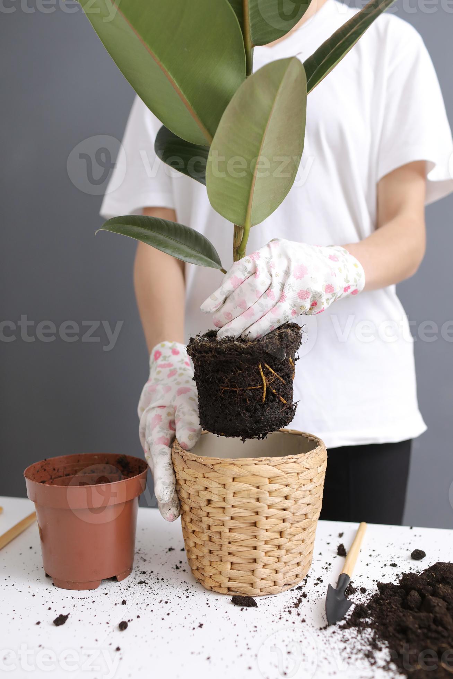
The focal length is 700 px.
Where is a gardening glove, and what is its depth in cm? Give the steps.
Location: (167, 419)
Edges: (164, 518), (171, 343)
Size in pixels = √((171 − 164)² + (518 − 343)²) = 175 px
Physical size ≈ 22.1 cm
Depth = focal length × physical size / size in pixels = 700 × 22.1 / 175 = 88.4 cm
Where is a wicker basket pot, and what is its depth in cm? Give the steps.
Location: (250, 509)
Edges: (232, 593), (269, 434)
Size in pixels = √((269 − 232)² + (593 − 434)²) = 163 px
Physical size ≈ 17.7 cm
Depth = focal length × physical size / size in pixels = 700 × 17.7 / 163 = 76.0 cm
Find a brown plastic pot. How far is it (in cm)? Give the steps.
Location: (86, 515)
Edges: (84, 589), (89, 453)
Size in pixels = √((89 − 84)² + (589 − 453)²) = 136 px
Physical size ≈ 15.4 cm
Depth = focal length × physical size / size in pixels = 700 × 15.4 / 136 = 79.3 cm
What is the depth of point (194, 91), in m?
0.71
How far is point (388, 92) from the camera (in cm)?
109.6
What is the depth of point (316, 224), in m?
1.11
